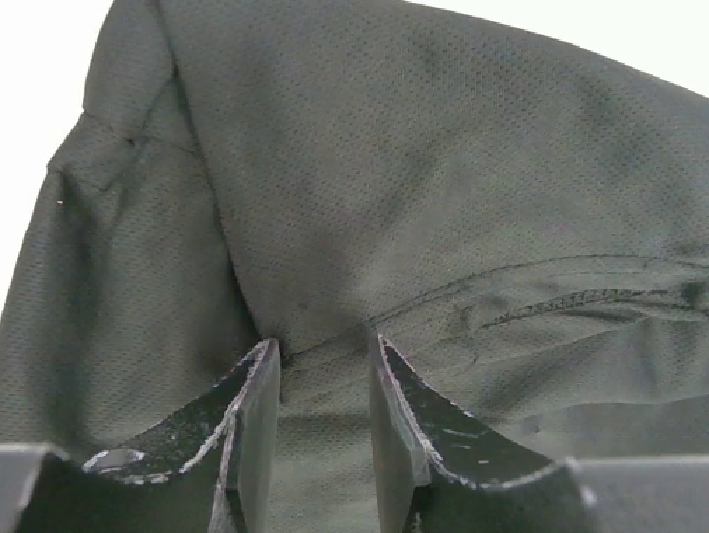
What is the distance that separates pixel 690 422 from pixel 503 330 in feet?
0.302

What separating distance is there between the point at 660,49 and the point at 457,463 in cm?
13.5

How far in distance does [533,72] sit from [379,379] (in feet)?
0.261

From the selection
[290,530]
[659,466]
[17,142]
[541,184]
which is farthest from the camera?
[290,530]

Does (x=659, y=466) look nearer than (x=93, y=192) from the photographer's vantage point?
Yes

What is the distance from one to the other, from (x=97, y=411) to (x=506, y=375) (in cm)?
11.5

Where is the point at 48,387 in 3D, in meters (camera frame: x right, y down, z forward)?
(-0.072, 0.029, 0.124)

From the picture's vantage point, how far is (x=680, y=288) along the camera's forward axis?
167 millimetres

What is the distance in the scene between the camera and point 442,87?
12.9 centimetres

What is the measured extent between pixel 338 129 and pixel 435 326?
0.196ft

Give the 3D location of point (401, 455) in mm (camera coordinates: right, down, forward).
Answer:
(7, 30, 86)

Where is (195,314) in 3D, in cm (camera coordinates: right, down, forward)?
(-4.1, 1.2, 13.8)

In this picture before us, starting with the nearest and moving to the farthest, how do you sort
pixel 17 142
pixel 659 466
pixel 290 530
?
pixel 659 466, pixel 17 142, pixel 290 530

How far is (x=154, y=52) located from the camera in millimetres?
121

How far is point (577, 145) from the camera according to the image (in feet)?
0.455

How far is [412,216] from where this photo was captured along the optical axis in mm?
138

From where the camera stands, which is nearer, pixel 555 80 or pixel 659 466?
pixel 659 466

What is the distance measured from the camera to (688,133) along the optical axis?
14.2 cm

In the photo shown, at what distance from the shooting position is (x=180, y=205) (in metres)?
0.131

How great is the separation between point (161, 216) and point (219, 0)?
0.164ft

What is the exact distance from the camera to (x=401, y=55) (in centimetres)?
12.6

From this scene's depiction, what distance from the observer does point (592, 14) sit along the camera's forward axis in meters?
0.143

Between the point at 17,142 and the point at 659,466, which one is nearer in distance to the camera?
the point at 659,466
